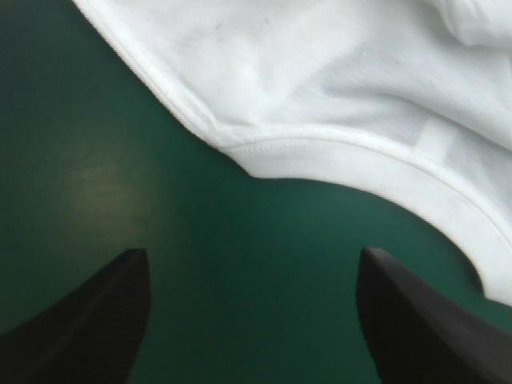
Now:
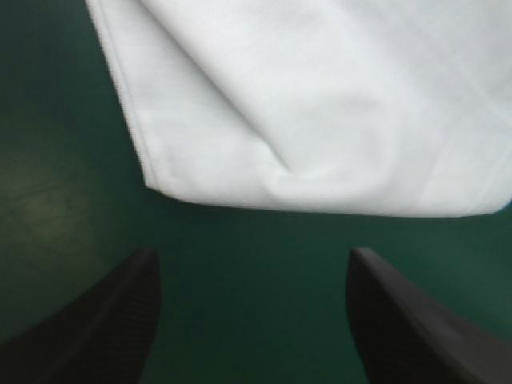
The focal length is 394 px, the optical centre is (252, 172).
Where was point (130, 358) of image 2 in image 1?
on the gripper
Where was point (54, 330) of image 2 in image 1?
on the gripper
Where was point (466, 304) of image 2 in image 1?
out of view
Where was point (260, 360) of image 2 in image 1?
out of view
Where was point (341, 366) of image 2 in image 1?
out of view
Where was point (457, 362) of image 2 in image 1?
on the gripper
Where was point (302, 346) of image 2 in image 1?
out of view
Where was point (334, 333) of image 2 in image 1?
out of view
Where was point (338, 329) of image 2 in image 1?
out of view
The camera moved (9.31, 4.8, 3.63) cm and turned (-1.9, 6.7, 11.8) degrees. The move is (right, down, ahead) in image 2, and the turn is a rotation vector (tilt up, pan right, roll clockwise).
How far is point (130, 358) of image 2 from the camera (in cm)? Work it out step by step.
In image 1: it moves with the camera, so can't triangulate
Depth ≈ 9.5 cm
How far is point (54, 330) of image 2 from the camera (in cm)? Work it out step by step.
In image 1: it moves with the camera, so can't triangulate
Depth ≈ 7.5 cm
